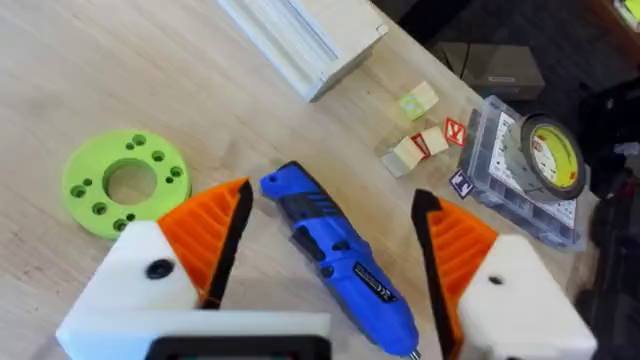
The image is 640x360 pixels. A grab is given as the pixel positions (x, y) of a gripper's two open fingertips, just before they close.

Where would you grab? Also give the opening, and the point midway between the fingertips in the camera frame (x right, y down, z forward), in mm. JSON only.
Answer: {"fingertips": [[410, 128], [431, 167]], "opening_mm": 51, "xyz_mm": [114, -32, 432]}

